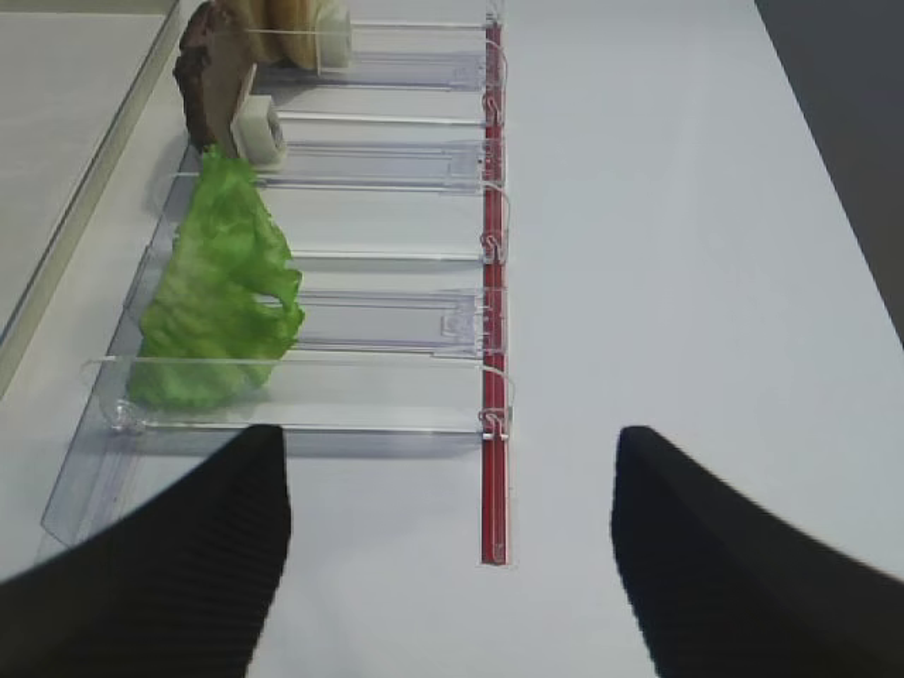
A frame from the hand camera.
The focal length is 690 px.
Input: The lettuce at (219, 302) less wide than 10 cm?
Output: yes
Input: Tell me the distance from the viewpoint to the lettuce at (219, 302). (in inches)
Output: approximately 11.5 in
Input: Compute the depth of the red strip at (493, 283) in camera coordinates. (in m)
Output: approximately 0.366 m
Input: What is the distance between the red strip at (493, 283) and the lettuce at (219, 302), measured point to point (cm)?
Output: approximately 14.2 cm
